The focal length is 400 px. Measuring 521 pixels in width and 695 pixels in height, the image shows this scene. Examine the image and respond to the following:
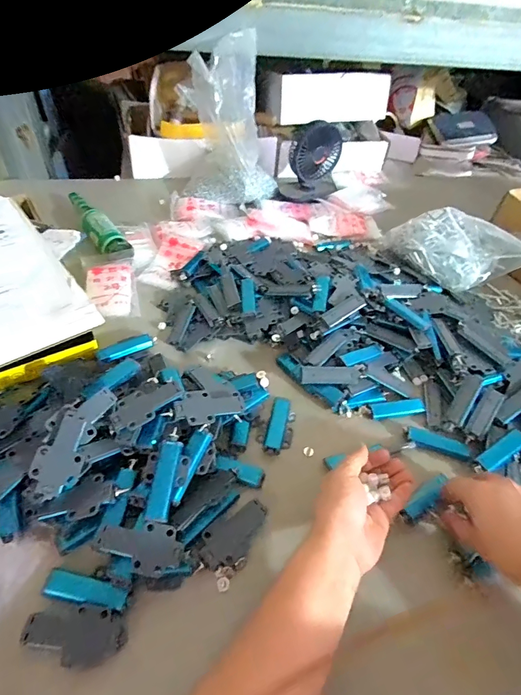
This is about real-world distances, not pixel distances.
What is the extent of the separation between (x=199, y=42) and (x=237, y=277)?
439 millimetres

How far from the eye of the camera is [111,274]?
0.637m

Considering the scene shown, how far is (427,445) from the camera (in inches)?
19.55

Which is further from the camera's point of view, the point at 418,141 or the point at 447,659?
the point at 418,141

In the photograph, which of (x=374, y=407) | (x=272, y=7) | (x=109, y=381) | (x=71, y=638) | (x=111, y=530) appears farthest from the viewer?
(x=272, y=7)

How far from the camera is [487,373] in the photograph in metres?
0.536

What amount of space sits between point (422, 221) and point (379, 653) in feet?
2.153

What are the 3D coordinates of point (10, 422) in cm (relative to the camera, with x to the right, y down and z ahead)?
(-26.9, 8.0, 42.6)

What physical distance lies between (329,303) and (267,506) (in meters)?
0.292

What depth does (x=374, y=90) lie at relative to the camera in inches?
38.87

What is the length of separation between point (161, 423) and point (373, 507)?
234 mm

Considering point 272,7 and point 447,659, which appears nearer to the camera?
point 447,659

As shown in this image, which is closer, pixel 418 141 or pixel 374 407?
pixel 374 407

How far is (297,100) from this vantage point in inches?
38.00

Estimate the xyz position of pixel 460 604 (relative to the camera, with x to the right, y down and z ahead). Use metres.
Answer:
(0.199, 0.255, 0.393)

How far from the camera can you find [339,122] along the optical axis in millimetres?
1046

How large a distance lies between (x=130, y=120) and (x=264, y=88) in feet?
1.087

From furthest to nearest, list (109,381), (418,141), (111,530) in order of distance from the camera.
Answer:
(418,141), (109,381), (111,530)

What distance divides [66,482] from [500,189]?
48.89 inches

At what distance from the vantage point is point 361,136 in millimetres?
1046

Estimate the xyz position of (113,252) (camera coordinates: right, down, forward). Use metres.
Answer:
(-0.248, -0.161, 0.669)

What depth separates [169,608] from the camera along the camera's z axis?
0.371 meters

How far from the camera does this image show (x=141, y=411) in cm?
41.8
